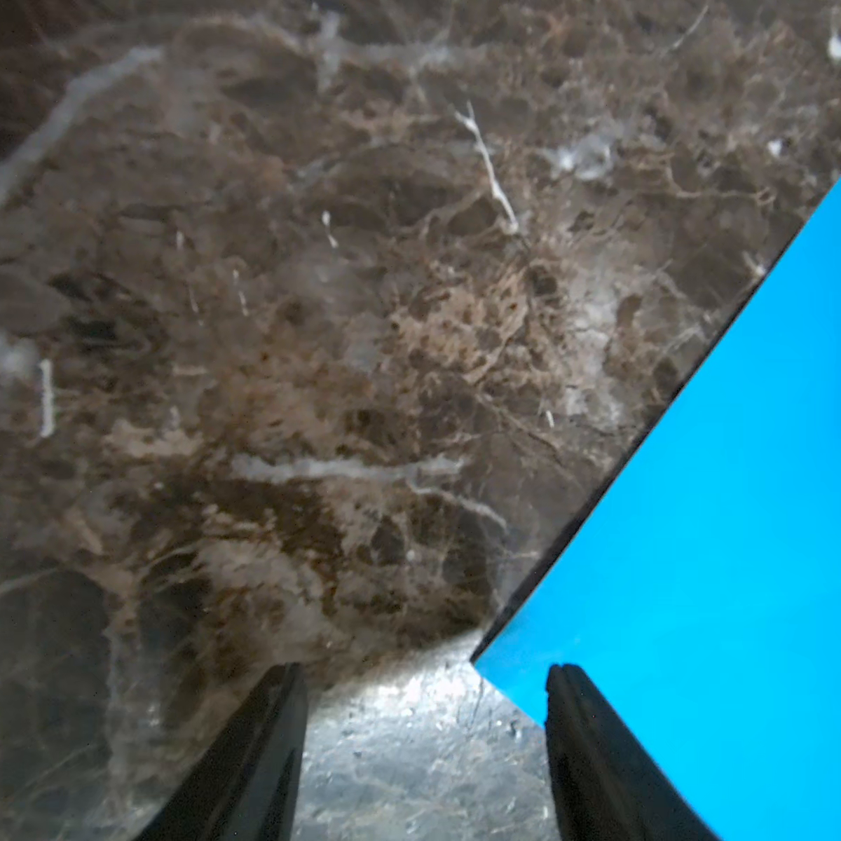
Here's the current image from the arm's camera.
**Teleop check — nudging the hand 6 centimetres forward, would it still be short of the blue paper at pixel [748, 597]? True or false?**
false

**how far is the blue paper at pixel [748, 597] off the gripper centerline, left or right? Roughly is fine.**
I'd say 9 centimetres right.

